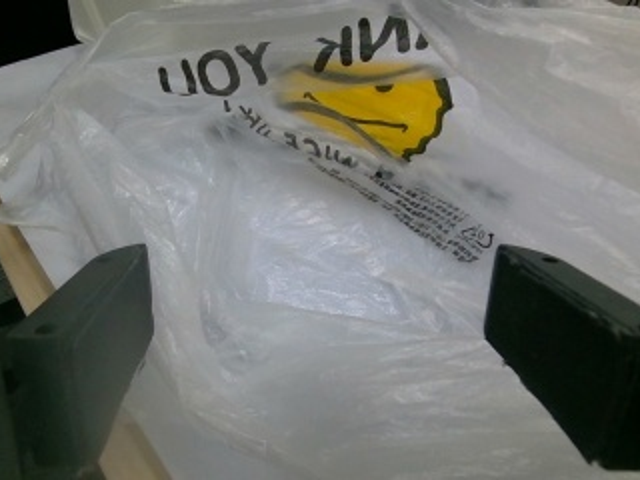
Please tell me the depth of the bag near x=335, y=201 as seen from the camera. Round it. roughly 24 cm
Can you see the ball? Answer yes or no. no
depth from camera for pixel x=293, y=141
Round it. roughly 26 cm
